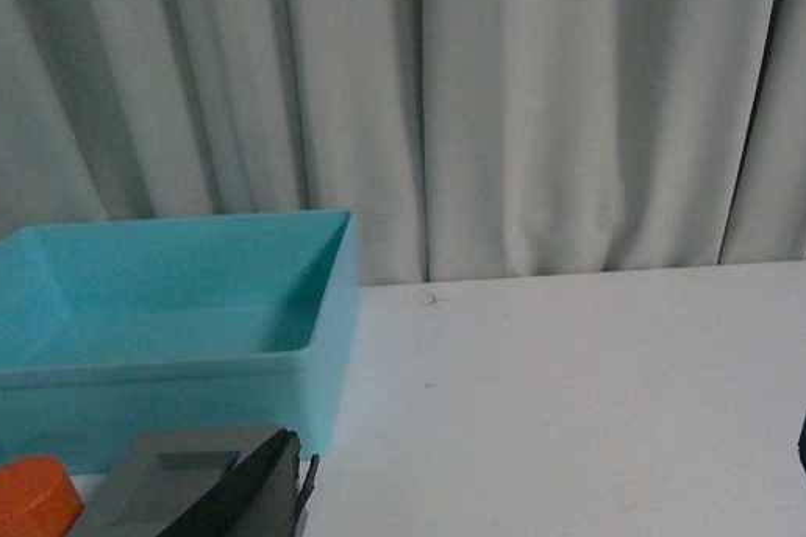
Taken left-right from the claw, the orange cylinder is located 0.25 m to the left.
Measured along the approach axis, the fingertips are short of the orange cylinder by 0.15 m.
